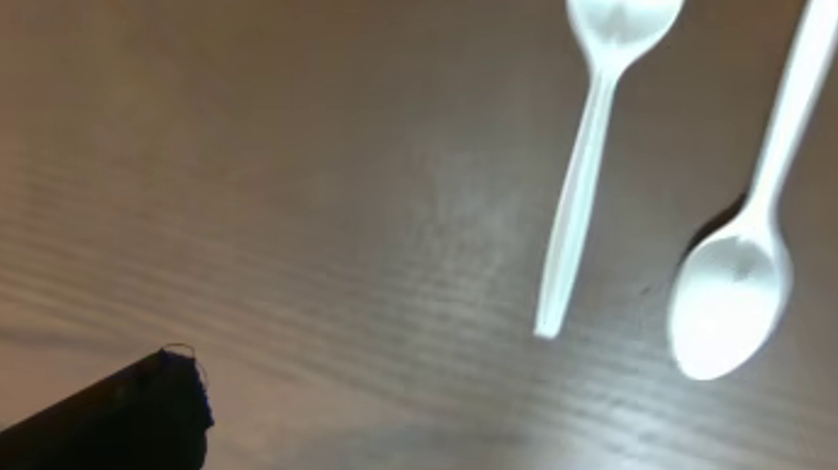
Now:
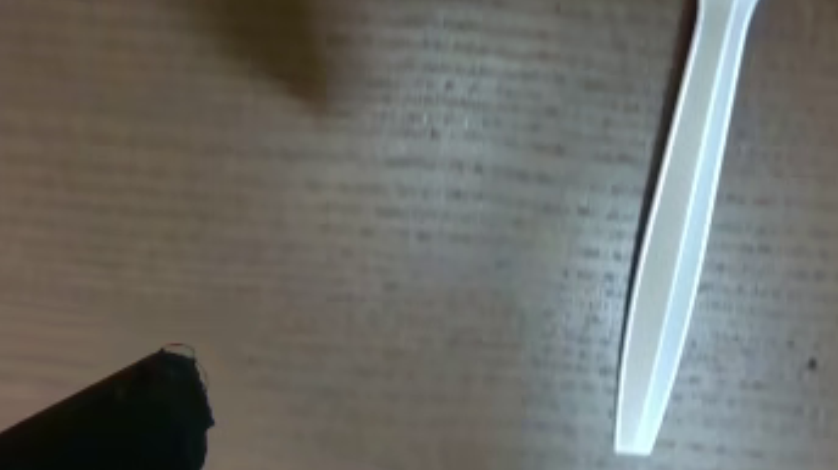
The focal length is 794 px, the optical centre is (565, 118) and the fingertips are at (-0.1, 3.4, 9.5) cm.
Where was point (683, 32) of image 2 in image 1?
[583, 96]
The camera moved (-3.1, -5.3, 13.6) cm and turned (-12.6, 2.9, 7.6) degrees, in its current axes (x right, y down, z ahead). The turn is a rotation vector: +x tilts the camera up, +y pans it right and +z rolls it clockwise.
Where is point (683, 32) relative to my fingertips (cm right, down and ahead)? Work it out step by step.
Match in image 1: (583, 96)
Lens distortion: small
With the camera's turn undone = (583, 96) rotated by (12.6, -2.9, -7.6) degrees = (528, -82)
Disparity in x = 528 − 683 = -155 px
Pixels from centre = 528 − 565 = -37 px
Depth = (focal length × move right − pixels from centre × move ahead) / disparity = (794 × (-3.1) − (-37) × 13.6) / (-155) = (-2461.4 − (-503.2)) / (-155) = -1958.2 / (-155) = 12.6 cm
Right of the camera = (x − centre x) × depth / focal length = (683 − 565) × 12.6 / 794 = 1.9 cm
Down from the camera = (y − centre y) × depth / focal length = (32 − 118) × 12.6 / 794 = -1.4 cm
From the fingertips = (right, down, depth) − fingertips = (1.9, -1.4, 12.6) − (-0.1, 3.4, 9.5) = (2.0, -4.8, 3.1) cm
Between the fingers? no
